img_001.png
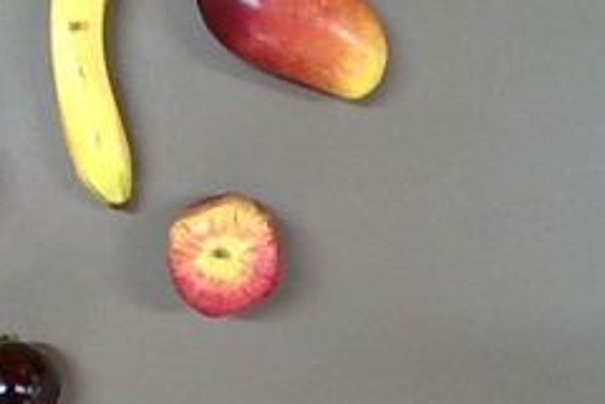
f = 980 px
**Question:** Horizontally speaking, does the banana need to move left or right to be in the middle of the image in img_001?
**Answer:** Right.

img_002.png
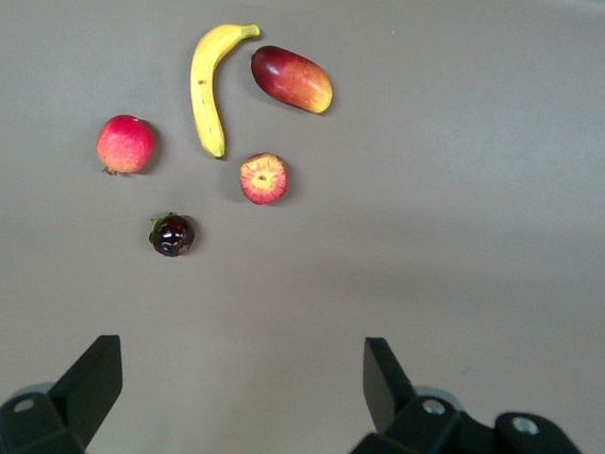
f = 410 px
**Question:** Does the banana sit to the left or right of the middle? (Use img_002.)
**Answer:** Left.

